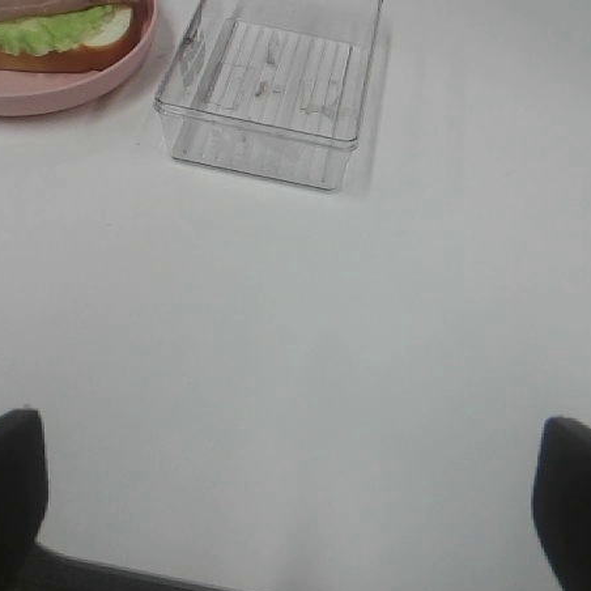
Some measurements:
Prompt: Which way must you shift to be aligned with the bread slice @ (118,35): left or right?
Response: left

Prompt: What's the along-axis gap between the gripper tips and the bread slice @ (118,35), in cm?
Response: 41.6 centimeters

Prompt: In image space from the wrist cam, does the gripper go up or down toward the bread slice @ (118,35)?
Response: up

